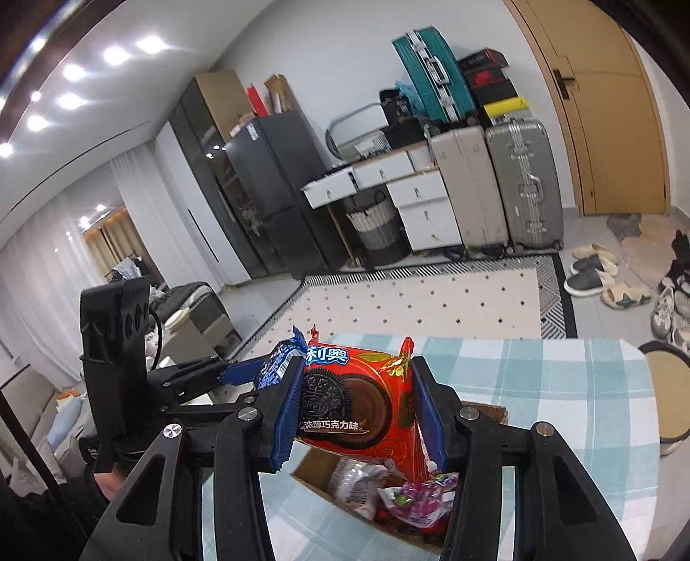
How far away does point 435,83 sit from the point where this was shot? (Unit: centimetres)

101.9

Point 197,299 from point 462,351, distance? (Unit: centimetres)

178.2

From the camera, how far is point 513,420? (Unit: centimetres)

28.3

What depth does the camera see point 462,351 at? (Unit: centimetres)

43.1

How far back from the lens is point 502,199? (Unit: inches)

49.5

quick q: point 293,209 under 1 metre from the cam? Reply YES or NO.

NO

